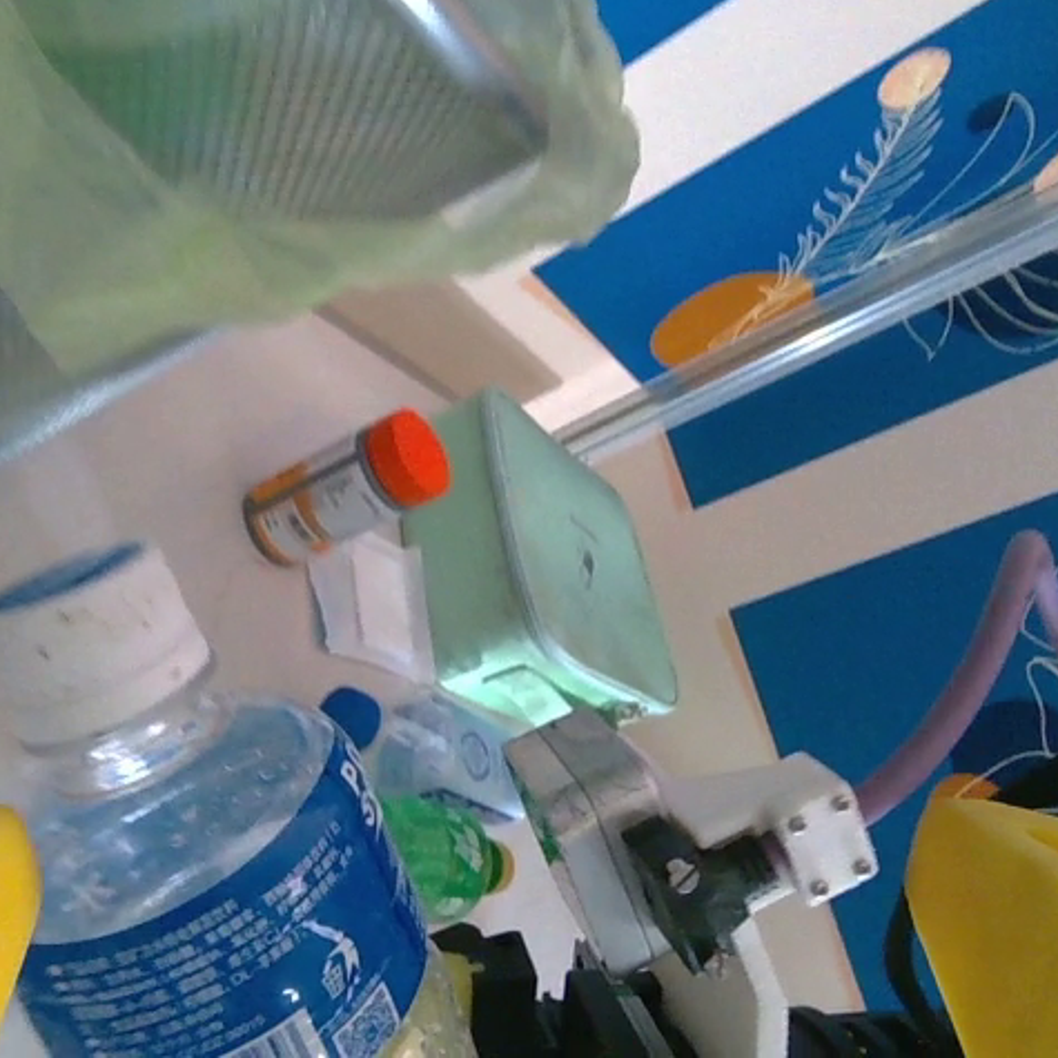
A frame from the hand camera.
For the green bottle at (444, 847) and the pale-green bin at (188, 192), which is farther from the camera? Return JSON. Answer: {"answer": "green bottle"}
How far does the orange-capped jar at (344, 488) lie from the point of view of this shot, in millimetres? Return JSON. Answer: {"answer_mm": 463}
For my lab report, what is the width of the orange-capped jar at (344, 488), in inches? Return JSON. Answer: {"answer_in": 2.0}
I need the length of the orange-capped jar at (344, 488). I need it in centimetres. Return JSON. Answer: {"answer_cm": 12.0}
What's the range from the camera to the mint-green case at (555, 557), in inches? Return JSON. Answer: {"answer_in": 24.9}
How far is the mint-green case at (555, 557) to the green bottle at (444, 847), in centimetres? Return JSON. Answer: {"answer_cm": 25.8}
